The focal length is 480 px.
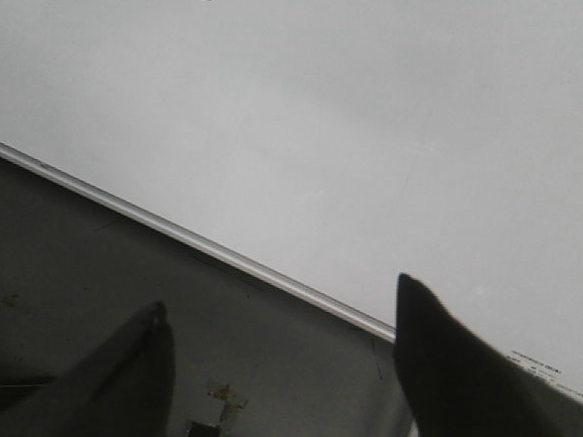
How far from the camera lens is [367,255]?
0.446 meters

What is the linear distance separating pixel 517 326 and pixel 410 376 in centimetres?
37.3

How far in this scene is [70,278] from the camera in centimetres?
106.3

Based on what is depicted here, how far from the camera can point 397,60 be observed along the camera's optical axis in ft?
1.160

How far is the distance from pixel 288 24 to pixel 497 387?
1.112 feet

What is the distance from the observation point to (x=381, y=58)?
1.169ft

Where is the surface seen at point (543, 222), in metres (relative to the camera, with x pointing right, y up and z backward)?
(0.194, -0.003, -0.381)

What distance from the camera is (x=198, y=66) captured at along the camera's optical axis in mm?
407

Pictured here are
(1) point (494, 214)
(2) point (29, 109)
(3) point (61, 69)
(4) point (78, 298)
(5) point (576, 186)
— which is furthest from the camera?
(4) point (78, 298)

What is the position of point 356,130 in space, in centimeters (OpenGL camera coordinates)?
(5.2, 7.1, -39.1)

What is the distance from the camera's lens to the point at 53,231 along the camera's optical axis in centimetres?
109.5

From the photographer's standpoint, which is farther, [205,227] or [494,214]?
[205,227]

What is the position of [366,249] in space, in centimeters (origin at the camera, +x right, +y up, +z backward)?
(6.8, -2.8, -44.3)

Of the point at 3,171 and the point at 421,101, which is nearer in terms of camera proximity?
the point at 421,101

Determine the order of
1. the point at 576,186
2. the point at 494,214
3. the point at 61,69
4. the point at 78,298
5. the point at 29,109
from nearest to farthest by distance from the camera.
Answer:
1. the point at 576,186
2. the point at 494,214
3. the point at 61,69
4. the point at 29,109
5. the point at 78,298

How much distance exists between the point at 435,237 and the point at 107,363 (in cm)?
36.5

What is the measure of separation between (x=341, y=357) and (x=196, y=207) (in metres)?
0.692

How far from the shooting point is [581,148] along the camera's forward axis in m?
0.346

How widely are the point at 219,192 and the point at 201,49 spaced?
0.132 meters

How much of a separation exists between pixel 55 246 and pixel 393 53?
3.164 ft

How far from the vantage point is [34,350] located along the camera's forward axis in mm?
996

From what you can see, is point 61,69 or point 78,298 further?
point 78,298

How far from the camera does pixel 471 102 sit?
13.89 inches
